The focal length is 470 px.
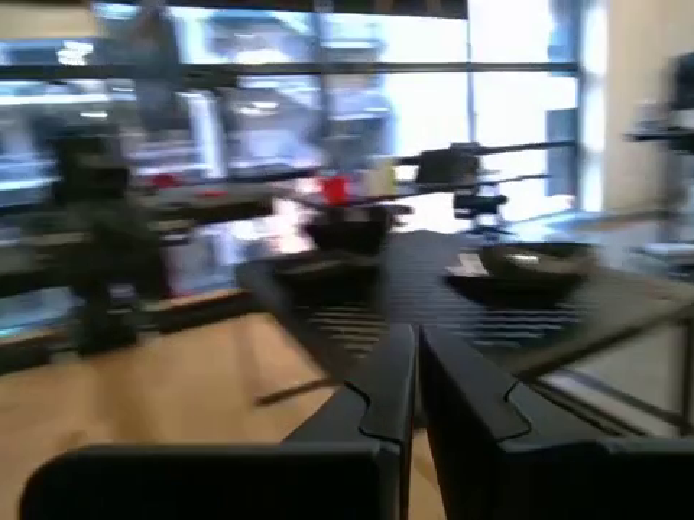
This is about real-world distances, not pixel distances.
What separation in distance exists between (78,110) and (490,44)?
3191mm

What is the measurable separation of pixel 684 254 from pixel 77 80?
4.120 metres

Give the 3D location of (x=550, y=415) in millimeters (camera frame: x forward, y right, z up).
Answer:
(62, 28, -21)

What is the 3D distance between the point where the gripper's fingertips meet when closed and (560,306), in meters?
0.198

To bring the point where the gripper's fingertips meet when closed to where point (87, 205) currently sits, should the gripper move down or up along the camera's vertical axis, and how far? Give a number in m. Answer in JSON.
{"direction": "up", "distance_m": 0.081}

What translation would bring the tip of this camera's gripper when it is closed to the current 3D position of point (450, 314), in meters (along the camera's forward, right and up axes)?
(0.175, 0.046, -0.014)

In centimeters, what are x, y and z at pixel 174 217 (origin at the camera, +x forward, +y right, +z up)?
(60.7, -21.8, 5.4)

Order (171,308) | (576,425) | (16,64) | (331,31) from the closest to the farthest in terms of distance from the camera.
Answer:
(576,425)
(171,308)
(16,64)
(331,31)

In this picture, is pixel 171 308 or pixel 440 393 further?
pixel 171 308

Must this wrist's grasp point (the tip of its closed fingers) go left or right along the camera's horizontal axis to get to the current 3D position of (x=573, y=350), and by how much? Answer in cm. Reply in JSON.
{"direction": "right", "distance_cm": 9.2}

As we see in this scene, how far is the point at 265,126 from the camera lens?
3469mm

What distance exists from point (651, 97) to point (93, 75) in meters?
4.308

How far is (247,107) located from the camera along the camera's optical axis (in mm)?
3415

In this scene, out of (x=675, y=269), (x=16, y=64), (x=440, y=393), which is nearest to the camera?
(x=440, y=393)

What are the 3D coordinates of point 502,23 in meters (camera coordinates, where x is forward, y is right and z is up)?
(3.913, 1.332, 2.020)

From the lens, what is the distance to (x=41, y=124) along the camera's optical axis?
3079 mm

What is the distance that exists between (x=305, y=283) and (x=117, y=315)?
1.562 ft

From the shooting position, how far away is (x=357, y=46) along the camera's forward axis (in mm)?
3616

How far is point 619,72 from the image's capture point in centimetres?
389.7

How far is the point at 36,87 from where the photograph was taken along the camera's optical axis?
3.051 metres

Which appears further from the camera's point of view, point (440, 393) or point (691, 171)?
point (691, 171)

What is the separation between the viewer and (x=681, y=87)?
10.183ft

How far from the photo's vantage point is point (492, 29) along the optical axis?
3.898 m

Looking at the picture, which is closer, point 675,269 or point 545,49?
point 675,269

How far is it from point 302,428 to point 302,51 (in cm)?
381.2

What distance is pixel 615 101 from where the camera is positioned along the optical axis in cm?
395.1

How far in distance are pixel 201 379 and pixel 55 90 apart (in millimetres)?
3277
